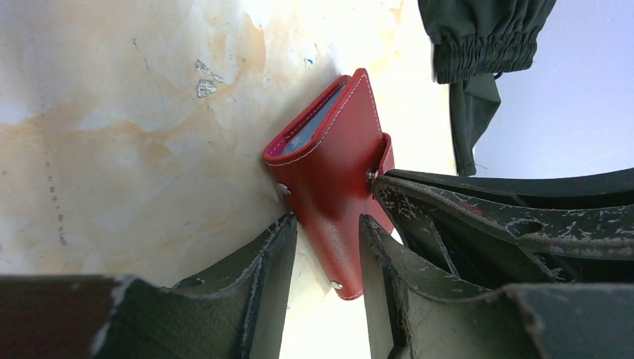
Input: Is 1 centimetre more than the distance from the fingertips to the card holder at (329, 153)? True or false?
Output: false
